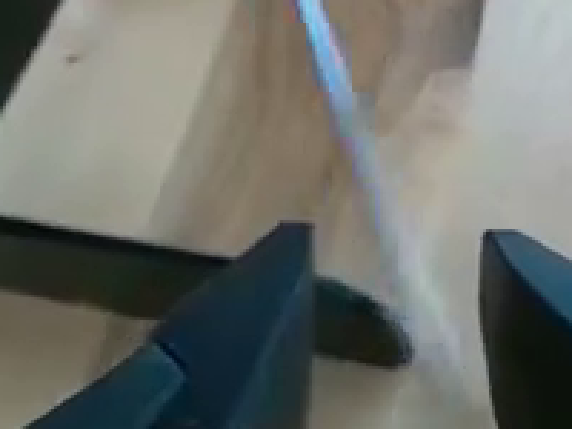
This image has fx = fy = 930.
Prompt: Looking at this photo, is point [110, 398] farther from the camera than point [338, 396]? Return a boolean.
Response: False

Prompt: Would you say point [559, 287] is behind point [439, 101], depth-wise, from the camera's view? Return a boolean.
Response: False

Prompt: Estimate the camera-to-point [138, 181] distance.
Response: 157mm

